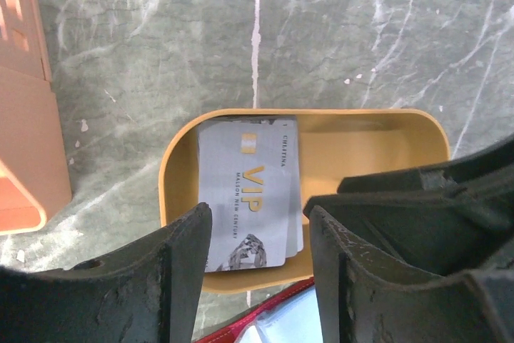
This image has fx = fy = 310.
The lateral shift required before the jaws line up with the orange tray at pixel (356, 142) is 68 millimeters to the right.
To be level with the orange tray at pixel (356, 142), the gripper must still advance 83 millimeters.
